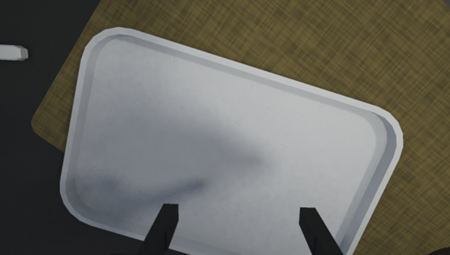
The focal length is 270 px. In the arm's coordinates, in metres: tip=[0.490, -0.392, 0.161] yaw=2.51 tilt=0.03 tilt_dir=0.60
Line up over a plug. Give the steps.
Plug: at (13, 52)
Spot straight below the gripper: (237, 157)
Offset right in the picture ≈ -0.210 m
Offset up in the picture ≈ 0.099 m
Picture right, in the arm's axes = (cos(yaw), sin(yaw)) = (cos(2.51), sin(2.51)) = (-0.807, 0.590)
Picture up, in the arm's axes = (-sin(yaw), cos(yaw)) = (-0.590, -0.807)
Move = offset right × picture right + offset up × picture up = -0.210 × (-0.807, 0.590) + 0.099 × (-0.590, -0.807) = (0.111, -0.204) m
New position = tip + move = (0.490, -0.392) + (0.111, -0.204) = (0.601, -0.596) m
Length of the move = √(0.111² + (-0.204)²) = 0.232 m
Lined up to begin with (within 0.02 m)? 0.232 ≥ 0.02, so no
